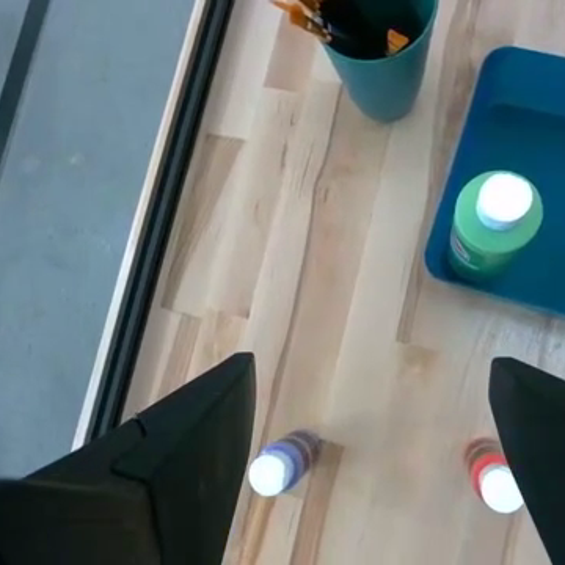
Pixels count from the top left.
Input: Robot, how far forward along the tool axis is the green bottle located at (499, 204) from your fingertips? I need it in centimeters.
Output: 17 centimeters
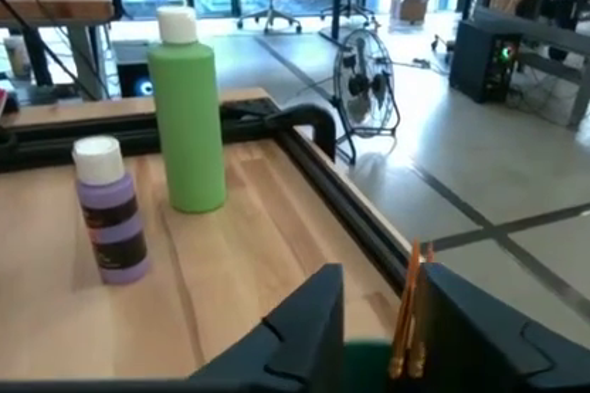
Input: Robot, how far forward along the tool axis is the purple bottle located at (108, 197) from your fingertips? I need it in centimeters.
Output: 18 centimeters
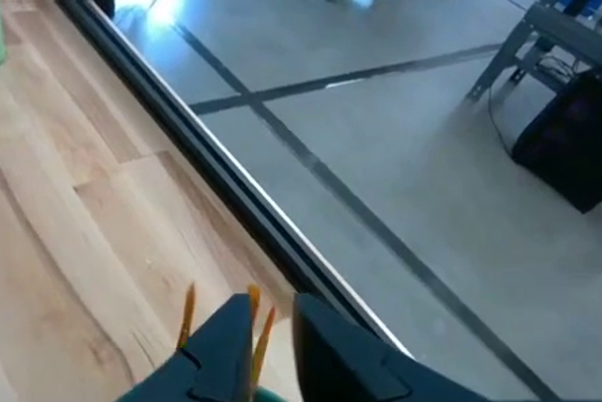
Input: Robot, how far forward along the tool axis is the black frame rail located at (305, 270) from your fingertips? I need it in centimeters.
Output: 19 centimeters
